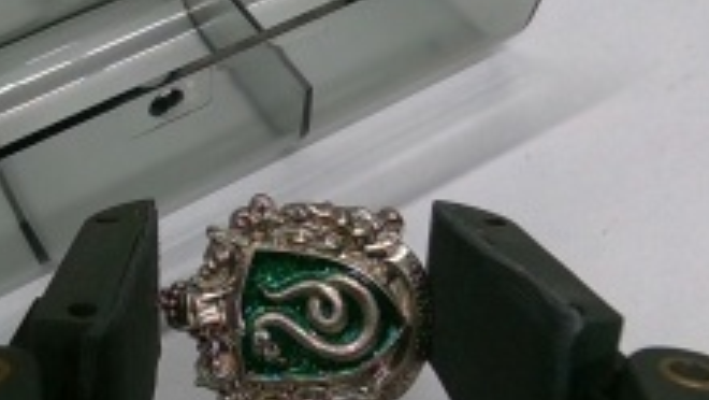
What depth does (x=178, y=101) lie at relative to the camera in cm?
11.4

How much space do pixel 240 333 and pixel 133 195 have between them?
0.175 feet

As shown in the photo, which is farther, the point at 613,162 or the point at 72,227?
the point at 613,162

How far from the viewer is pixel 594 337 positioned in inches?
2.95

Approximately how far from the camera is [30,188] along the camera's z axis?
108 millimetres

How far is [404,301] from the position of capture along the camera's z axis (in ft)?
0.304

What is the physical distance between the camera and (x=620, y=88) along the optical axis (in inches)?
7.05

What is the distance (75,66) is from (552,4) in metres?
0.121

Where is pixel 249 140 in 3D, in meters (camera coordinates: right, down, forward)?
(-0.021, -0.012, 0.139)

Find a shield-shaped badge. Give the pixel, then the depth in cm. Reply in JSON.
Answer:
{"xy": [307, 320], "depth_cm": 9.0}

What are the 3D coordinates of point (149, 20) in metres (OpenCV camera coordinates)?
(-0.051, -0.044, 0.170)

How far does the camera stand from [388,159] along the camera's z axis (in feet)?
0.529

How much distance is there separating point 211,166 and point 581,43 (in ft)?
0.332

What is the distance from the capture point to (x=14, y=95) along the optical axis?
0.155 m

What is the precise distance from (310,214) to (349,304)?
0.013 meters

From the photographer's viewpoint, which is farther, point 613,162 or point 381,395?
point 613,162

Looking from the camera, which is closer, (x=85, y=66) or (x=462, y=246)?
(x=462, y=246)

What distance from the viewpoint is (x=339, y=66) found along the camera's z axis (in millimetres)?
137
